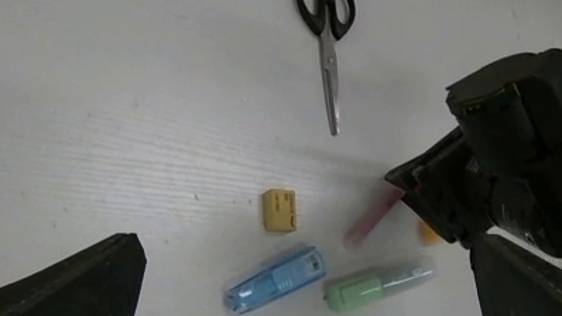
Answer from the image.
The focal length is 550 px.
Q: The blue marker seen at (301, 268) is on the left or the right of the end effector?
A: left
Q: From the jaws, how far left or right is the pale green marker seen at (350, 292)? Roughly is fine. Say it as you would aloud.
A: right: twenty-four millimetres
Q: Along the direction of approach, how far does the pale green marker seen at (350, 292) lie ahead of the tips? Roughly is fine. Say it as you would aloud.
A: one hundred thirty millimetres
Q: 200 millimetres forward along the gripper axis — would that still leave it short of the blue marker seen at (301, 268)? Write 1 for yes and 0 for no.
A: 0
